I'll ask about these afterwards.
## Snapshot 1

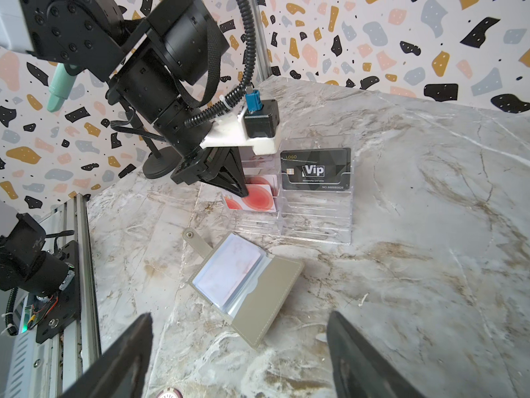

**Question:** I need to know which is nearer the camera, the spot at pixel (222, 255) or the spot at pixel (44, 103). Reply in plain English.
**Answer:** The spot at pixel (222, 255), I think.

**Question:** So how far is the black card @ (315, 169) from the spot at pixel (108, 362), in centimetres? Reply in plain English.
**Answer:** The distance is about 29.9 cm.

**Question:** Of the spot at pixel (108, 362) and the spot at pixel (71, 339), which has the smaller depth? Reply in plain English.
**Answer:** I'd say the spot at pixel (108, 362).

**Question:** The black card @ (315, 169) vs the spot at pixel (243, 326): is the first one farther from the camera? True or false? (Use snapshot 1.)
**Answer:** true

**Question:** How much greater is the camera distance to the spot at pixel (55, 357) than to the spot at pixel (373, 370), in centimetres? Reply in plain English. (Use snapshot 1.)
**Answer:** The gap is 23.3 cm.

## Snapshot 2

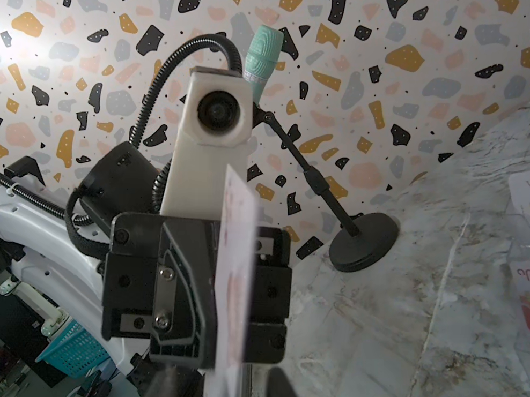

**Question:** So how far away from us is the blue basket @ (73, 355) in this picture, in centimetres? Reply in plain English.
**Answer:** I'd estimate 88.7 cm.

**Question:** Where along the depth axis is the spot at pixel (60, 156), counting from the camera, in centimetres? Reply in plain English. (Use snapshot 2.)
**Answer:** 70.3 cm.

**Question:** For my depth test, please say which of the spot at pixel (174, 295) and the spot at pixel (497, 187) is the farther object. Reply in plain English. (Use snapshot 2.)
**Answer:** The spot at pixel (497, 187) is deeper.

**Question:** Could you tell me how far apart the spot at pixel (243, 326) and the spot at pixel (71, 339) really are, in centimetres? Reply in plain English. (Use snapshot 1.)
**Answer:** That's roughly 29.1 cm.

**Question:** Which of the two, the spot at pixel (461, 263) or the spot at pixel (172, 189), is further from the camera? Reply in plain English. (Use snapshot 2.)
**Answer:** I'd go with the spot at pixel (461, 263).

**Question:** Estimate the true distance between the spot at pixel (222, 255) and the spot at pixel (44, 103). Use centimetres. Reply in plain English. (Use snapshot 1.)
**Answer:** Looks like 58.4 cm.

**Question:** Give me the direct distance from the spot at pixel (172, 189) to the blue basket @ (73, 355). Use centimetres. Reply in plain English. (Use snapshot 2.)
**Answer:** Somewhere around 90.7 cm.

